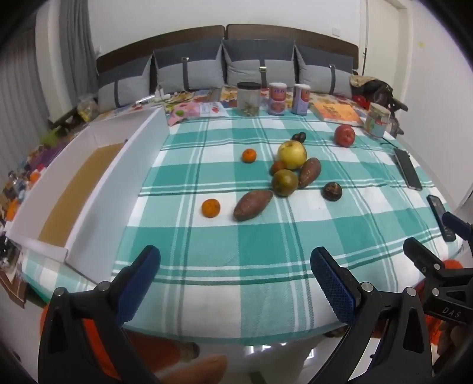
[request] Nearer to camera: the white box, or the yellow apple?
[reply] The white box.
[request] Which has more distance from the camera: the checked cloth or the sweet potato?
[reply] The sweet potato.
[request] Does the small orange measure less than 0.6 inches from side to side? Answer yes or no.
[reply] No.
